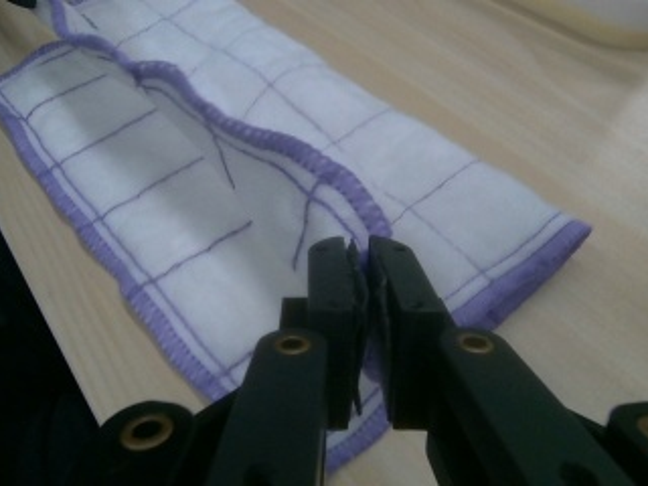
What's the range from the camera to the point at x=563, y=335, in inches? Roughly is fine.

Approximately 6 in.

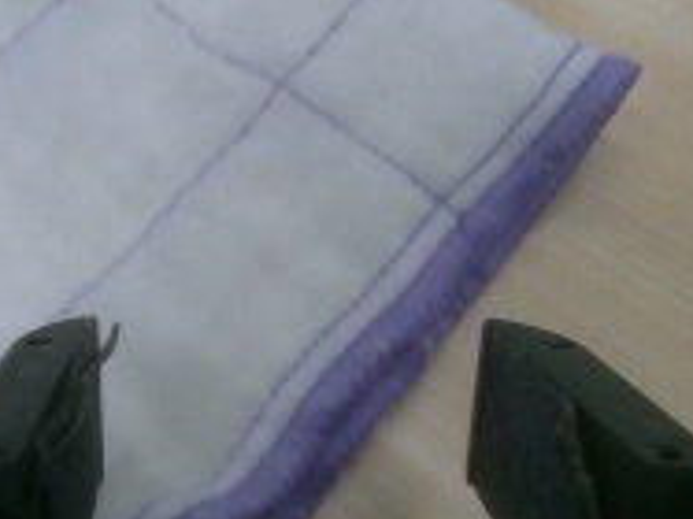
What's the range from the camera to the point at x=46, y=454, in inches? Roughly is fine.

Approximately 3 in.

